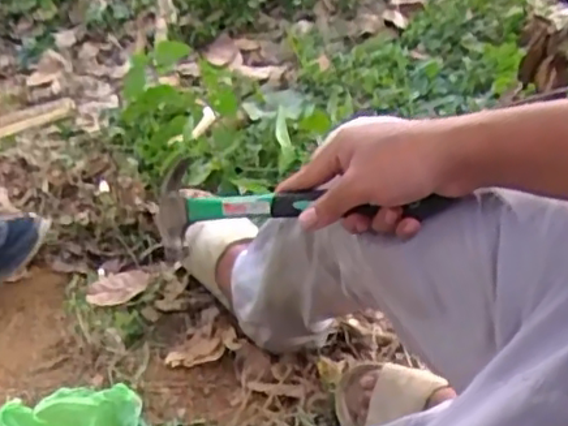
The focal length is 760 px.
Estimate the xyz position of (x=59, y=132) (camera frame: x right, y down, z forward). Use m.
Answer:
(-0.539, -0.194, 1.808)

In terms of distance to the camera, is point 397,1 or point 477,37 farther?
point 397,1

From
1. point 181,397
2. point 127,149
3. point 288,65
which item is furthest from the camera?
point 288,65

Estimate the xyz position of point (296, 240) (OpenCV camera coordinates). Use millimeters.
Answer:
(13, 28, 770)

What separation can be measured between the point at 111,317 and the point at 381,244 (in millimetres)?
646

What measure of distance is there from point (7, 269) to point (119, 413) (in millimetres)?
667

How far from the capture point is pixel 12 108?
1.942 meters

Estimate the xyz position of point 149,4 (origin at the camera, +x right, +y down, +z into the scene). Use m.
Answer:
(-0.390, -0.603, 2.179)

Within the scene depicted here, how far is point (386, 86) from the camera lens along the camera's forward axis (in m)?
1.745

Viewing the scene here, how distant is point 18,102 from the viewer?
6.462 feet

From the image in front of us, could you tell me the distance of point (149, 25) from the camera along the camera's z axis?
2094 millimetres

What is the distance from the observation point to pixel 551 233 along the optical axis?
55.2 cm

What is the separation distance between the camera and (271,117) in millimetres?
1491

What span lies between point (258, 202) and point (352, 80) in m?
1.205

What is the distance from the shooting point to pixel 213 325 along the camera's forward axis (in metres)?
1.111

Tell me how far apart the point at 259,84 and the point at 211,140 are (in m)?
0.364

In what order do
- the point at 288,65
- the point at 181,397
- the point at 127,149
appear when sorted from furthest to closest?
the point at 288,65, the point at 127,149, the point at 181,397

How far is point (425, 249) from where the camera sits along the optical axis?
594 mm

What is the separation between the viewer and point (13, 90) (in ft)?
6.593

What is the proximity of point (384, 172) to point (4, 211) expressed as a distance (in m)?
1.238

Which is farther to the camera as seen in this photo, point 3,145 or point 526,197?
point 3,145

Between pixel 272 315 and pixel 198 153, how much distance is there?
1.952ft

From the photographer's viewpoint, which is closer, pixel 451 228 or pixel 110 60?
pixel 451 228
